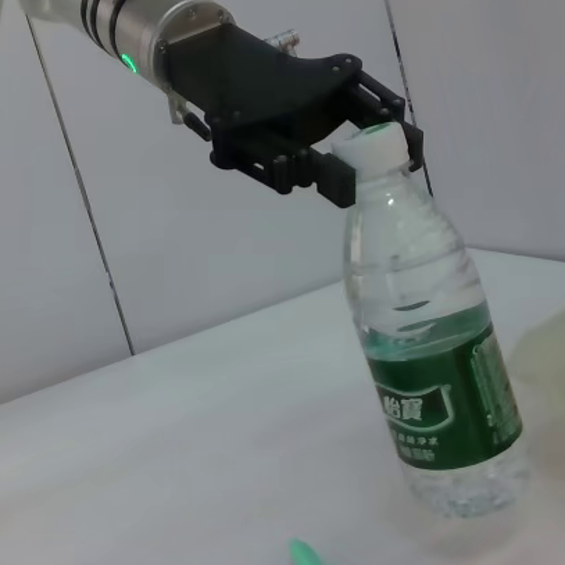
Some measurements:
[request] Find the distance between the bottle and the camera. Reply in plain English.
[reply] Looking through the camera, the bottle is about 38.7 cm away.
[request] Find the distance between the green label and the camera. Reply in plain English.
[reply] Looking through the camera, the green label is about 38.9 cm away.
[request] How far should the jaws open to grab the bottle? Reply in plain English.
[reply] A gripper closing on the bottle needs an opening of about 6.1 cm.
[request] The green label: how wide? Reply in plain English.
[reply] The span of the green label from edge to edge is 6.1 cm.
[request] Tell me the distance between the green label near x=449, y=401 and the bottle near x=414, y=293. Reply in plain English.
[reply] The distance separating the green label near x=449, y=401 and the bottle near x=414, y=293 is roughly 5.3 cm.
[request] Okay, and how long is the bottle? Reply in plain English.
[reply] Based on the photo, the length of the bottle is estimated at 19.0 cm.
